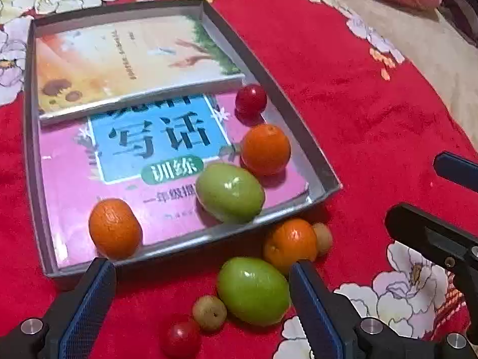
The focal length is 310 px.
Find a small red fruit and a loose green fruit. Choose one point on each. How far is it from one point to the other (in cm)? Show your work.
Small red fruit: pixel (251, 98), depth: about 27.6 cm
Loose green fruit: pixel (252, 291), depth: about 18.9 cm
Difference across the image: about 14.7 cm
Depth difference = 27.6 - 18.9 = 8.7 cm
Distance = sqrt(difference across the image^2 + depth difference^2) = sqrt(14.7^2 + 8.7^2) = 17.1 cm
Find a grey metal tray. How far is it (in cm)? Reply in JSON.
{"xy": [318, 165], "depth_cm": 25.2}
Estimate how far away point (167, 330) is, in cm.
18.0
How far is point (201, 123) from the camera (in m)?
0.28
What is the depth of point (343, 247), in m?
0.24
